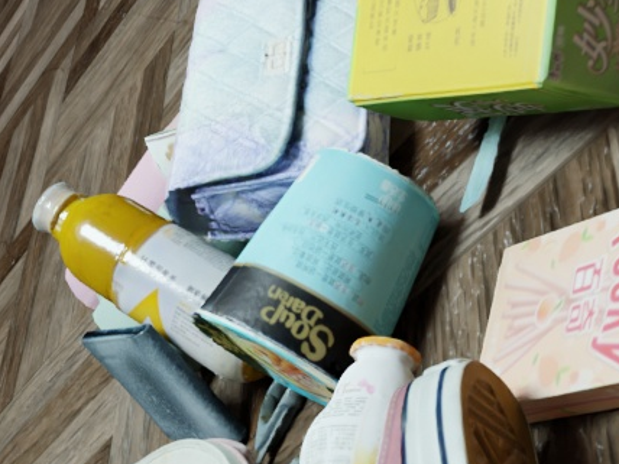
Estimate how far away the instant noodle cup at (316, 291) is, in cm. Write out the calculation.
Endpoints: (403, 175), (260, 369)
True size ≈ 13.2 cm
Size in pixels = √((403 − 260)² + (369 − 175)²) = 241 px
Focal length ≈ 1330 px
Distance from the camera = focal length × true size ÷ size in pixels = 1330 × 13.2 ÷ 241 = 72.8 cm
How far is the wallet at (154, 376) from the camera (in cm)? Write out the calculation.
Endpoints: (82, 337), (245, 438)
True size ≈ 12.6 cm
Size in pixels = √((245 − 82)² + (438 − 337)²) = 192 px
Distance from the camera = focal length × true size ÷ size in pixels = 1330 × 12.6 ÷ 192 = 87.3 cm
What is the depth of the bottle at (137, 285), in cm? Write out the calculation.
Endpoints: (31, 217), (261, 373)
True size ≈ 17.8 cm
Size in pixels = √((261 − 31)² + (373 − 217)²) = 278 px
Distance from the camera = focal length × true size ÷ size in pixels = 1330 × 17.8 ÷ 278 = 85.2 cm
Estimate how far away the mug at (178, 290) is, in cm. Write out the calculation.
Endpoints: (112, 276), (258, 374)
True size ≈ 12.3 cm
Size in pixels = √((258 − 112)² + (374 − 276)²) = 176 px
Distance from the camera = focal length × true size ÷ size in pixels = 1330 × 12.3 ÷ 176 = 92.9 cm
